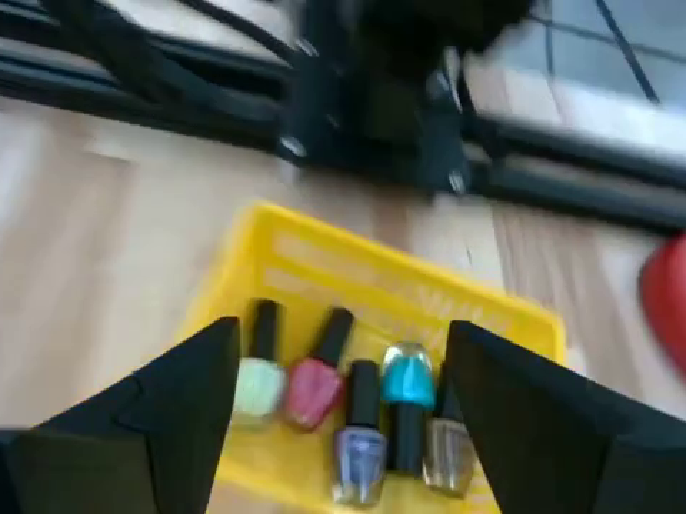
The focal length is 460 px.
The camera sees the basket located at <270, 264> at a depth of 22.8 centimeters.
In terms of distance to the camera, between the spot at pixel <106, 79> and the spot at pixel <115, 323> the larger belongs to the spot at pixel <106, 79>.
The estimated depth of the spot at pixel <550, 494> from the camera is 7.1 centimeters.
The distance from the camera to the spot at pixel <675, 26> is 295.4 centimeters.
